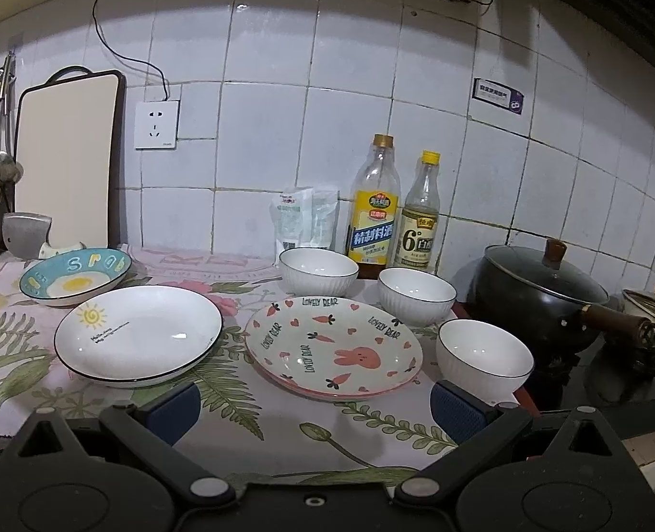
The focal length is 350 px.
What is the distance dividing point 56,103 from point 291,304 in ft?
2.08

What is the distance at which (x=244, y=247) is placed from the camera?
0.69m

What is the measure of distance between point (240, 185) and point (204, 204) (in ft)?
0.26

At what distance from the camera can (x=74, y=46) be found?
1.609ft

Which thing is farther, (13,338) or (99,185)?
(99,185)

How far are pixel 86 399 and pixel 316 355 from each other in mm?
260

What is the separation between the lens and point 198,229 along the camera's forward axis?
666mm

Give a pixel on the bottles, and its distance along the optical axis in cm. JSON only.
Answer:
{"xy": [390, 212], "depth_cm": 61.8}

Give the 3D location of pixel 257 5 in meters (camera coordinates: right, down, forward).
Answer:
(-0.119, -0.483, 0.519)

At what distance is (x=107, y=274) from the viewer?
52.4 cm

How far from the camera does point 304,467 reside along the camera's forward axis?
26.0 centimetres

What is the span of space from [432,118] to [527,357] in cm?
46.6

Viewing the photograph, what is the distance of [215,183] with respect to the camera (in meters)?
0.64

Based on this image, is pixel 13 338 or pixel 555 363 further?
pixel 555 363

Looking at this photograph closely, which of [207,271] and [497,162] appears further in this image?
[497,162]

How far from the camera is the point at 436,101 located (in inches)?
23.92

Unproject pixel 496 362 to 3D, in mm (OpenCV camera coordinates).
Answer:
(209, 114, 393)

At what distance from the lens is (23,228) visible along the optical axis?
55.4 cm
